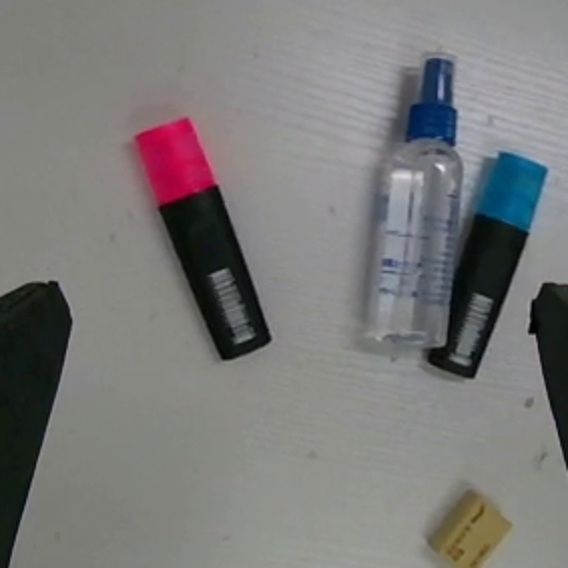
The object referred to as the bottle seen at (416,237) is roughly 13.2 centimetres long.
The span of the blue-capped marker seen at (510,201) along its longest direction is 10.3 centimetres.
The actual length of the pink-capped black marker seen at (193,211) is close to 10.3 centimetres.
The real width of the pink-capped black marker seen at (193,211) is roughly 2.5 centimetres.
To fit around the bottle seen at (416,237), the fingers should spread 3.5 centimetres.
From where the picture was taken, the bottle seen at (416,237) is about 35.0 centimetres away.
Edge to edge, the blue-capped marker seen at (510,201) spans 2.4 centimetres.
